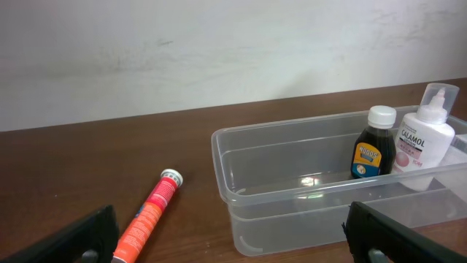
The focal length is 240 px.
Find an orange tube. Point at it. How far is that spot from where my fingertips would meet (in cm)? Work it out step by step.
Where the fingertips would meet: pixel (232, 216), depth ≈ 9.5 cm
Orange tube: pixel (135, 237), depth ≈ 26.4 cm
Ahead = object depth - fingertip depth = 26.4 - 9.5 = 16.9 cm
Right of the fingertips ≈ -11.0 cm
Down from the fingertips ≈ 8.3 cm
Distance = sqrt(ahead^2 + right^2 + down^2) = sqrt(16.9^2 + (-11.0)^2 + 8.3^2) = 21.8 cm
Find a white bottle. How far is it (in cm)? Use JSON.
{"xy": [425, 134], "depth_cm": 29.8}
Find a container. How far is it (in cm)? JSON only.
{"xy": [303, 197], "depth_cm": 21.9}
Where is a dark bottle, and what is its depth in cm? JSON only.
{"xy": [373, 152], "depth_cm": 31.7}
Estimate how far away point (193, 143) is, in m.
0.48
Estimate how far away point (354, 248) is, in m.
0.09
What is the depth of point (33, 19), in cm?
48.9
